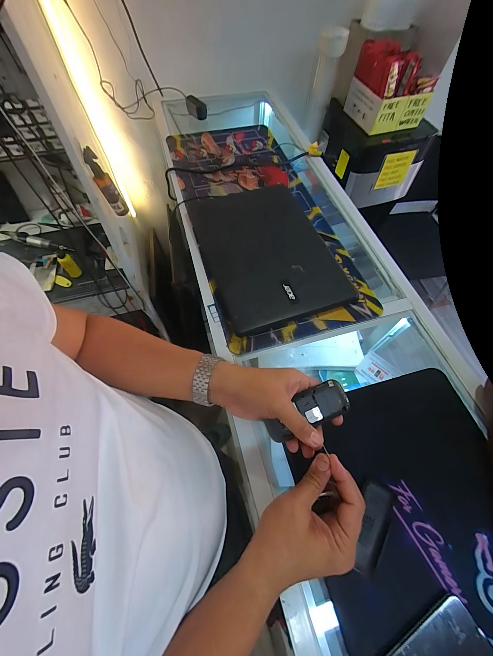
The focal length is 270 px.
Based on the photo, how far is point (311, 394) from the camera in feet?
1.099

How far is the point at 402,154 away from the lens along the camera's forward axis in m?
0.898

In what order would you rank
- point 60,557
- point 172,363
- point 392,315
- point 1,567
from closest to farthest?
point 1,567 → point 60,557 → point 172,363 → point 392,315

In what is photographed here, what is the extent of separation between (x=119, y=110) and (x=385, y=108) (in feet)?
2.736

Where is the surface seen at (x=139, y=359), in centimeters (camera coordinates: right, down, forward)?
(-14.2, 4.2, 35.7)

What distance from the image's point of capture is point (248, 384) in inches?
12.11

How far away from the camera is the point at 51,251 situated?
0.896 metres

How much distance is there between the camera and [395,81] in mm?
786

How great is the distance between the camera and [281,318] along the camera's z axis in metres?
0.464

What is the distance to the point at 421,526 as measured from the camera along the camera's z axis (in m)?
0.351

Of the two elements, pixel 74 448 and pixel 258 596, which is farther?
pixel 258 596

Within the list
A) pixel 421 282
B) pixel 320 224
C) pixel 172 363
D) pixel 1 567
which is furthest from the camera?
pixel 421 282

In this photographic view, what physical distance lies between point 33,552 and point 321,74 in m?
1.182

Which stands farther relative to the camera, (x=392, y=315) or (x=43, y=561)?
(x=392, y=315)

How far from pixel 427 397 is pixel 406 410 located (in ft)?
0.136

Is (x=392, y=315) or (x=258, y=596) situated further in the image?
(x=392, y=315)

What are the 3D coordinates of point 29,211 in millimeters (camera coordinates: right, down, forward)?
(-830, -447, 1026)

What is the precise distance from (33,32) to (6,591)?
936mm

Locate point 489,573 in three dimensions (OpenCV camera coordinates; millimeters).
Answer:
(300, 304, 331)

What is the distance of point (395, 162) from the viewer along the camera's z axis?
0.911m

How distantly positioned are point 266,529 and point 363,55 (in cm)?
119.4

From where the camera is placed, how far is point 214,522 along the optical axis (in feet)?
1.032

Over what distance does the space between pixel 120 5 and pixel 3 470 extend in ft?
3.783
